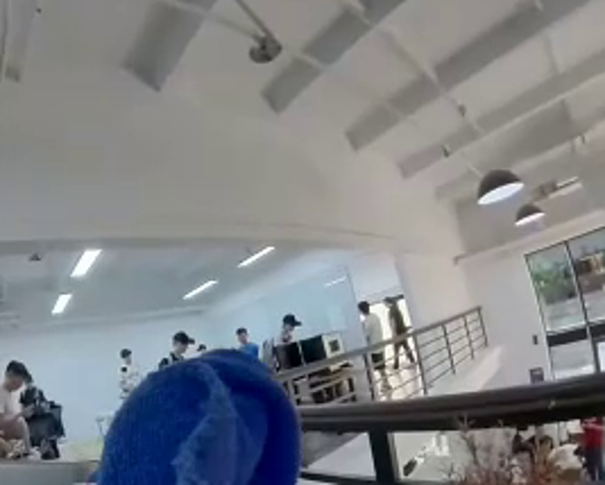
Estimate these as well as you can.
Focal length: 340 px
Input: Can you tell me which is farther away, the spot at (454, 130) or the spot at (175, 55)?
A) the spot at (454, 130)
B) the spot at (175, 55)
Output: A)
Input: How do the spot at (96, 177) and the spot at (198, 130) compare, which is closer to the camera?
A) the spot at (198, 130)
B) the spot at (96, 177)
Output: B)
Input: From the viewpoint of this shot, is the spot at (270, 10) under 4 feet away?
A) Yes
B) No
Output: B)
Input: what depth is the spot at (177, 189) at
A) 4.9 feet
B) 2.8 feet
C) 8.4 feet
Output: C)
